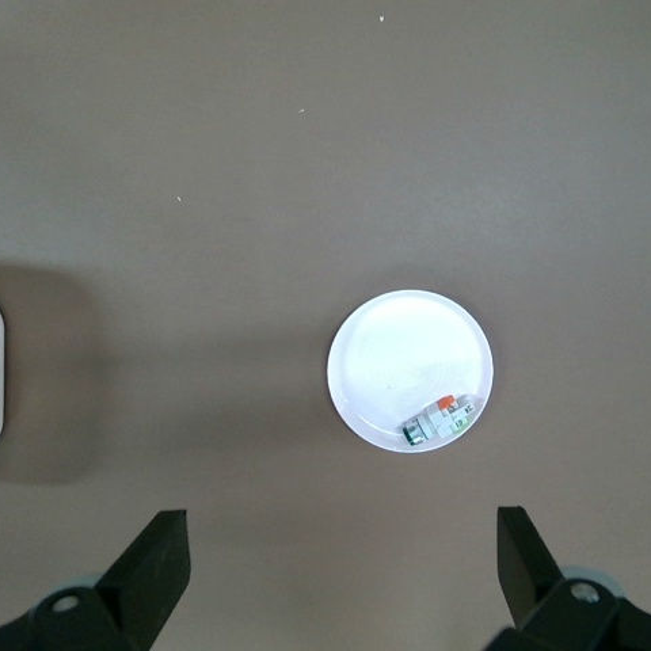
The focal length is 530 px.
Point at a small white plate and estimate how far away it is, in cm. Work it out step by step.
Position in the image: (408, 349)
Endpoints: (327, 371), (492, 371)
Apparent size = 492 - 327 = 165 px
Physical size ~ 18.5 cm
Depth = focal length * physical size / apparent size = 530 * 18.5 / 165 = 59.4 cm
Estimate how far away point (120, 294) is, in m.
0.595
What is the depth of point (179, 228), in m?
0.585
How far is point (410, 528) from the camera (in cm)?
62.3
